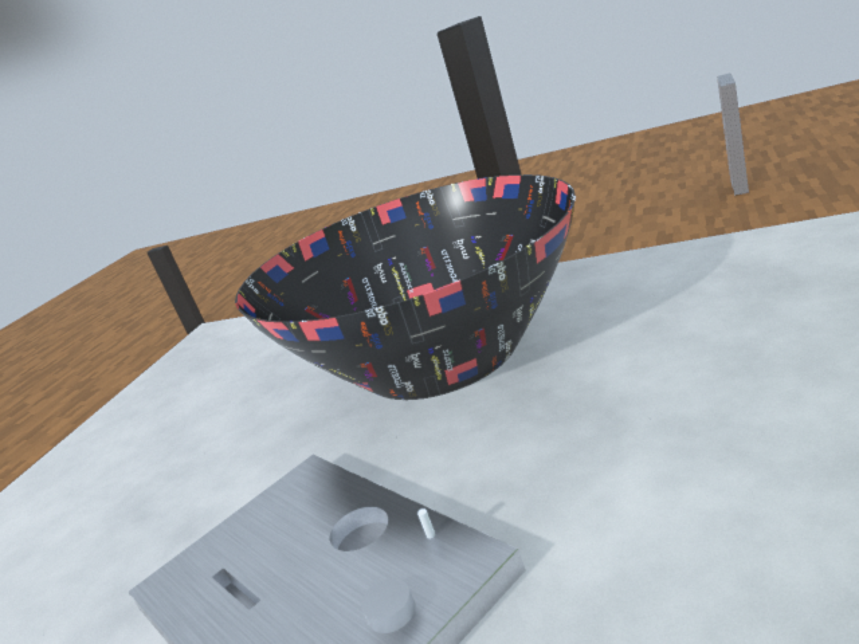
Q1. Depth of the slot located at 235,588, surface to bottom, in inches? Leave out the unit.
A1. 0.4

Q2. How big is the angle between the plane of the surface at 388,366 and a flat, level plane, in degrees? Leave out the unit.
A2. 55

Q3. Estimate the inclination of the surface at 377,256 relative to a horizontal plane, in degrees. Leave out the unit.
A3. 58

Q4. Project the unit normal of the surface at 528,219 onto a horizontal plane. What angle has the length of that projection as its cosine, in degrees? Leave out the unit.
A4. 31

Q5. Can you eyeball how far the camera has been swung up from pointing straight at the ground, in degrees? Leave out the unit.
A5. 67

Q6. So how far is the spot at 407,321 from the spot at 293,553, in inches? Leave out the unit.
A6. 5.3

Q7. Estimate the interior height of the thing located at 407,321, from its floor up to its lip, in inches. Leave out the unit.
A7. 3.6

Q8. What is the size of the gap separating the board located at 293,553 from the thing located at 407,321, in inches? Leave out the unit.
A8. 2.1

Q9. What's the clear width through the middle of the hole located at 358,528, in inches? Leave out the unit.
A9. 1.2

